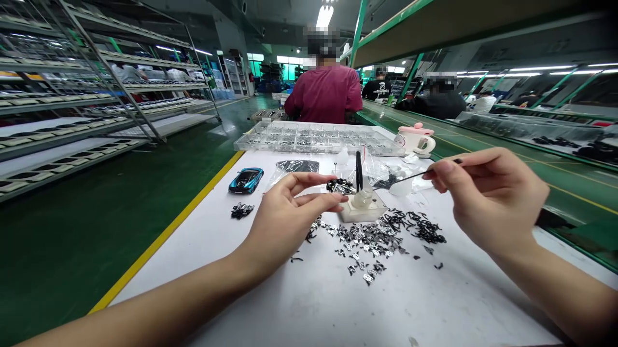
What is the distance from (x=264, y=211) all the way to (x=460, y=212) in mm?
173

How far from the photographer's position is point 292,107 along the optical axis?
1.16 m

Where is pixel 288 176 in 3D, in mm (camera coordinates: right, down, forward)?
(-30, 4, 170)

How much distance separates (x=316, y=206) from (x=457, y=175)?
0.12m

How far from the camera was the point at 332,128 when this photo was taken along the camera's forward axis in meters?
0.67

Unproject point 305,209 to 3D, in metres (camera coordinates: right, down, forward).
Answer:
(-0.008, 0.041, 0.132)

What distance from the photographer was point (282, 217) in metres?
0.13

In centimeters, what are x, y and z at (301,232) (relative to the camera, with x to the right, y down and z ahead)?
(-1.1, 6.3, 12.3)

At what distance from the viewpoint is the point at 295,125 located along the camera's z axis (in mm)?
668

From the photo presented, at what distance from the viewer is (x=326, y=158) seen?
18.14 inches

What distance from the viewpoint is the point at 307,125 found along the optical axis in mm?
675

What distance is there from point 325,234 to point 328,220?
0.03 metres

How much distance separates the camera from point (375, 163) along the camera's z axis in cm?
36.5

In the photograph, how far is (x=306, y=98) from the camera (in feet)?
3.42

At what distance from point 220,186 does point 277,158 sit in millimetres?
172

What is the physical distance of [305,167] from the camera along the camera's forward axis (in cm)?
36.8
